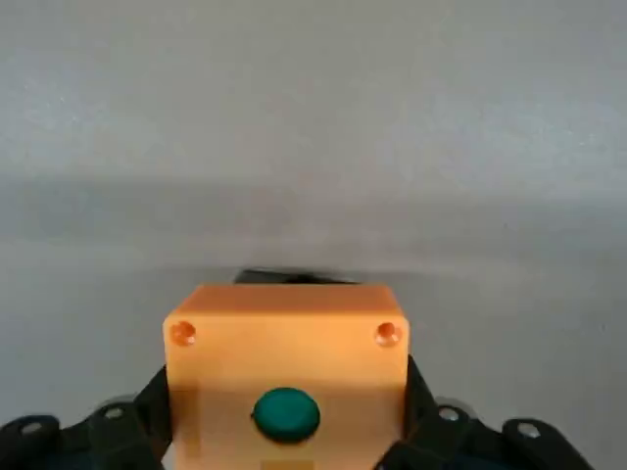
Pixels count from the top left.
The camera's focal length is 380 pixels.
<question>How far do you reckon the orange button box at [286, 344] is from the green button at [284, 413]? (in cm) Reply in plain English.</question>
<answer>distance from the orange button box at [286, 344] to the green button at [284, 413] is roughly 2.4 centimetres</answer>
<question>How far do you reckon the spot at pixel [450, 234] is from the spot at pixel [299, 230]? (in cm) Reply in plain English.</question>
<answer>distance from the spot at pixel [450, 234] to the spot at pixel [299, 230] is roughly 7.7 centimetres</answer>
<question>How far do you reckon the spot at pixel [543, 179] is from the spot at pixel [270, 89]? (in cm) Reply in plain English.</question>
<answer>distance from the spot at pixel [543, 179] to the spot at pixel [270, 89] is roughly 14.2 centimetres</answer>
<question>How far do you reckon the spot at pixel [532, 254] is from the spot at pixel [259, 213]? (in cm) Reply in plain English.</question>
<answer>distance from the spot at pixel [532, 254] to the spot at pixel [259, 213] is roughly 14.3 centimetres</answer>
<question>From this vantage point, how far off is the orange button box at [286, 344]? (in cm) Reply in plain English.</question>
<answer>From the viewpoint of this photo, the orange button box at [286, 344] is 11.7 centimetres away.</answer>
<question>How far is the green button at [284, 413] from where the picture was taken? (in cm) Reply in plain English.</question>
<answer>Relative to the camera, the green button at [284, 413] sits at a depth of 12.0 centimetres.</answer>
